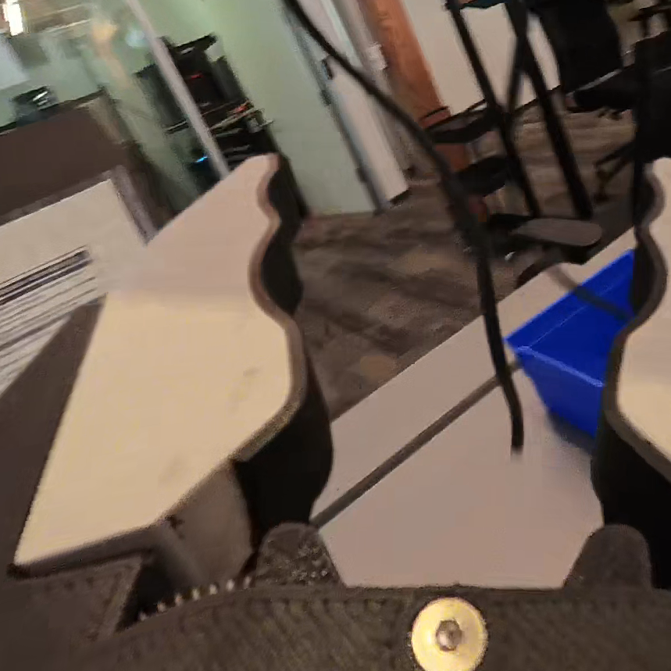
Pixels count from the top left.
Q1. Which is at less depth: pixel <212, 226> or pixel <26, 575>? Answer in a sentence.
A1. That would be pixel <26, 575>.

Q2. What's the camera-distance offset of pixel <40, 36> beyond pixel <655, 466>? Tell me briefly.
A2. Estimated 489.9 centimetres.

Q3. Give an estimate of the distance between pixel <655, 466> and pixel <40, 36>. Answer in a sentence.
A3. The distance is about 585.4 centimetres.

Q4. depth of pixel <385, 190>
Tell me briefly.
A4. Roughly 463.4 centimetres from the viewpoint.

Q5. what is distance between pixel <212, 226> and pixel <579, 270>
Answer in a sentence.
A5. That's roughly 96.9 centimetres.

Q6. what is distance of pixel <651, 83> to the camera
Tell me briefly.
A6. Depth: 100.3 centimetres.

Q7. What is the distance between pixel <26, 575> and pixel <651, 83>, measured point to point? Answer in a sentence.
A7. It comes to 121.4 centimetres.

